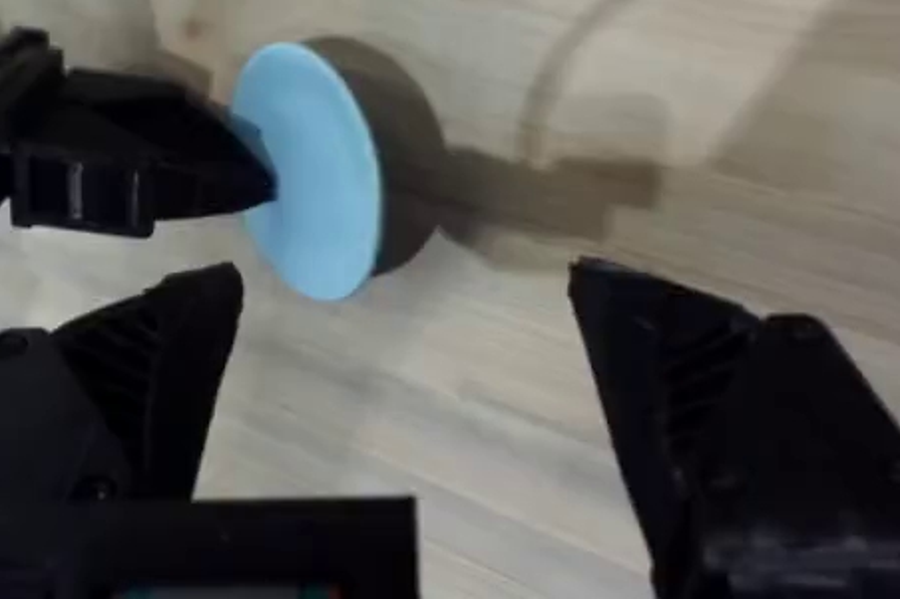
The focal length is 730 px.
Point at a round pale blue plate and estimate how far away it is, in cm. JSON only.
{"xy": [297, 112], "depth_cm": 31.6}
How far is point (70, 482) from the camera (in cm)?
11.4
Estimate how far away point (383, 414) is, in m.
0.373
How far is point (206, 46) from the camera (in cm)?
35.1
